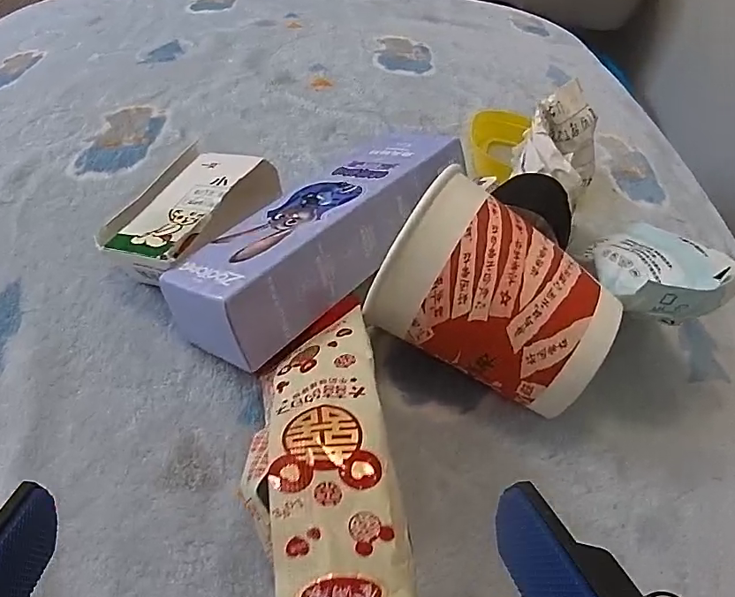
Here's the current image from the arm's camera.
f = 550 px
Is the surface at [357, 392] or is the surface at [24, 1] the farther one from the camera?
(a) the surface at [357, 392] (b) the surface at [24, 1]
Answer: b
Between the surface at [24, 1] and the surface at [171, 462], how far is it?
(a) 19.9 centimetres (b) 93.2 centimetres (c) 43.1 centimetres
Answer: b
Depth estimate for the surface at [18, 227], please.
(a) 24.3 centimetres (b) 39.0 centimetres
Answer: a
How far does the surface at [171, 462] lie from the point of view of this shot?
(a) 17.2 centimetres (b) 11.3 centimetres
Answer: a
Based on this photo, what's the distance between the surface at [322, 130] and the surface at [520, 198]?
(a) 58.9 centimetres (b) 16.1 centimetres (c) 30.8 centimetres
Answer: b
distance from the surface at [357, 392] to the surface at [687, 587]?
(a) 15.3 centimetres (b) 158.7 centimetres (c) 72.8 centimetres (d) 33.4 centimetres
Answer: a
